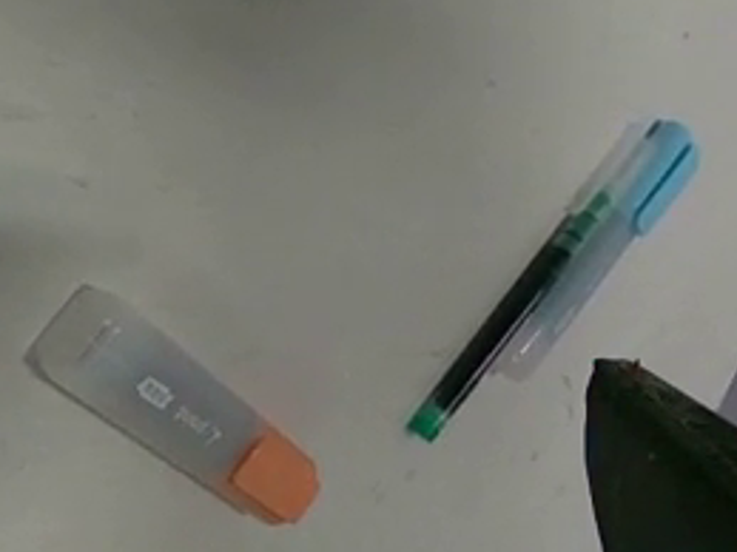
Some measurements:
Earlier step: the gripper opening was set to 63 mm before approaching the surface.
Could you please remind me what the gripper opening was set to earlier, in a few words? It was 63 mm.
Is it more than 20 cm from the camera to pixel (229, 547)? yes
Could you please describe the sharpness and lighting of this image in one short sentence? The image is somewhat soft and dimly lit.
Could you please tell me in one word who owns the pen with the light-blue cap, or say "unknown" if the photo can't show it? Unknown
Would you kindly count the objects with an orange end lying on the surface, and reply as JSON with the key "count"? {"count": 1}
